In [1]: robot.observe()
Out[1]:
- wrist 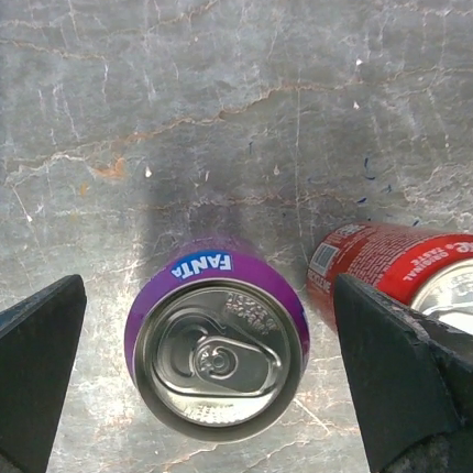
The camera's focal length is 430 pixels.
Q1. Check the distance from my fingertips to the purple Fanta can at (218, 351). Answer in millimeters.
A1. Roughly 24 mm

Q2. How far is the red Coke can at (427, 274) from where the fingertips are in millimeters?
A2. Roughly 72 mm

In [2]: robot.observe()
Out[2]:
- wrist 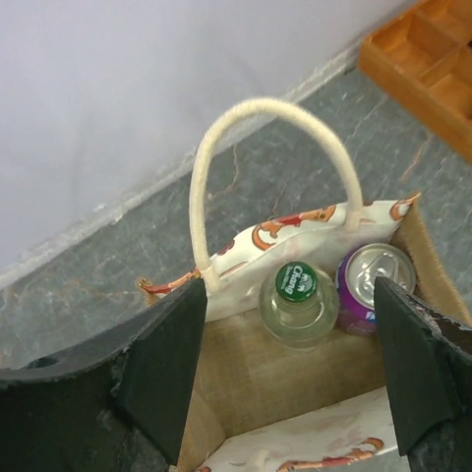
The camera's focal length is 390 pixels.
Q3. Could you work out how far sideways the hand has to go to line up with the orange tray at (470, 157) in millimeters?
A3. Right by 214 mm

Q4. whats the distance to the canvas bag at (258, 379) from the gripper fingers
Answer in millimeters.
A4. Roughly 260 mm

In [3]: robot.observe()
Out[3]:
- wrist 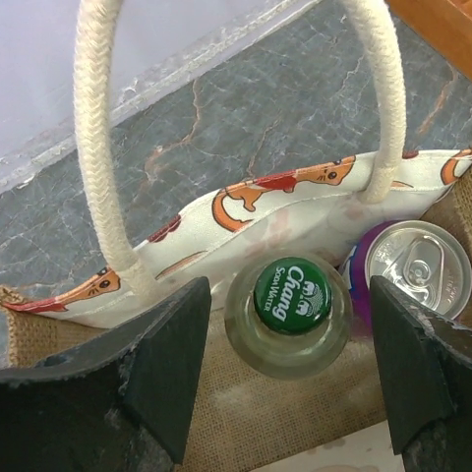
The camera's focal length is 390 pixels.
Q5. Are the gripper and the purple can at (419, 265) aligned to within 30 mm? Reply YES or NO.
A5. NO

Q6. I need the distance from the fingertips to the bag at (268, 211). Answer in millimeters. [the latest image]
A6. Roughly 48 mm

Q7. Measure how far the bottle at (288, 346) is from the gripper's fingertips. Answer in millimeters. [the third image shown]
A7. Roughly 28 mm

